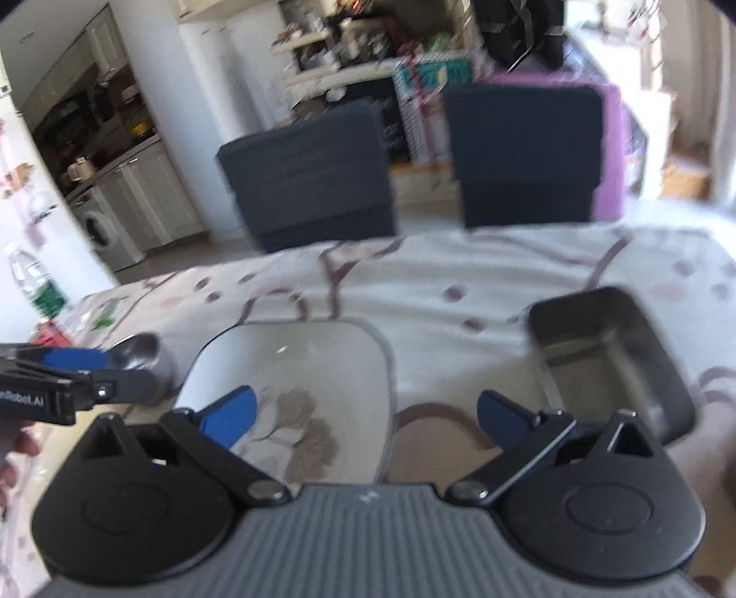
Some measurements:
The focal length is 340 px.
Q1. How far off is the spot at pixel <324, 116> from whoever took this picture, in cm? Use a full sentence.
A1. In this image, the depth of the spot at pixel <324, 116> is roughly 68.4 cm.

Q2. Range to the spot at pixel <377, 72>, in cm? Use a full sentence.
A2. Along the camera's viewing axis, the spot at pixel <377, 72> is 148.0 cm out.

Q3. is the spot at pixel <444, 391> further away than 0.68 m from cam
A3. No

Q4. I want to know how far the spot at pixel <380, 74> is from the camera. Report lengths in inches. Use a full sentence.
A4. The distance from the camera to the spot at pixel <380, 74> is 58.4 in.

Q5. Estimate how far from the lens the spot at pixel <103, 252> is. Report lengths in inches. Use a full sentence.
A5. From the lens, the spot at pixel <103, 252> is about 95.8 in away.

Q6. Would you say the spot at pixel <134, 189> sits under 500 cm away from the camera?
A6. Yes

